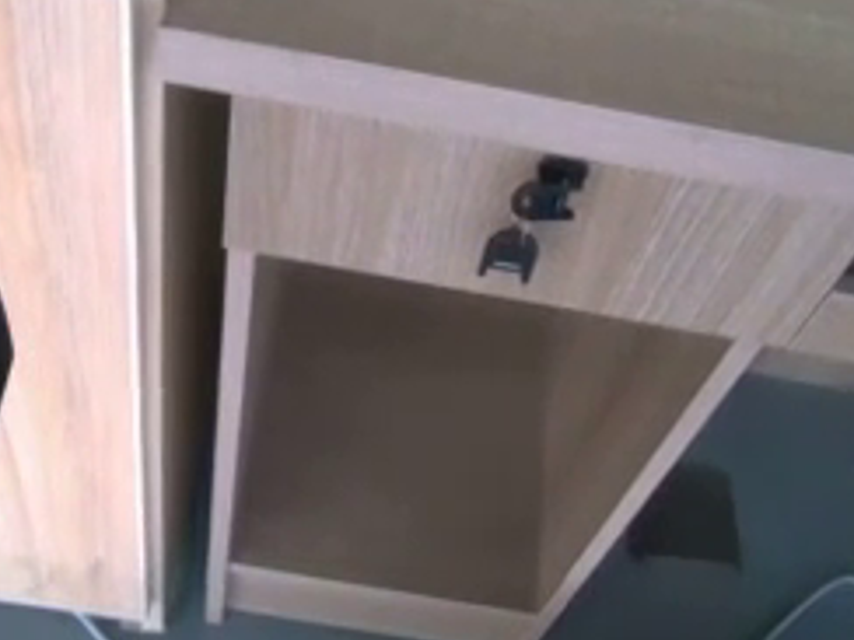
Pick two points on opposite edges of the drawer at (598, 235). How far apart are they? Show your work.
Real size ~ 28.8 cm
Opposite edges: (227, 172), (838, 277)
Apparent size = sqrt((838 - 227)**2 + (277 - 172)**2) = 620 px
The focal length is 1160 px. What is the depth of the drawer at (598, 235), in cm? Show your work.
Distance = focal length * real size / apparent size = 1160 * 28.8 / 620 = 53.9 cm
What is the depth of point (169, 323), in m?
0.65
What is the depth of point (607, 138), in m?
0.46
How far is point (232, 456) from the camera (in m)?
0.78
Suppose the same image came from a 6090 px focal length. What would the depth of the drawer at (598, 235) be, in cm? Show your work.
Distance = focal length * real size / apparent size = 6090 * 28.8 / 620 = 282.9 cm
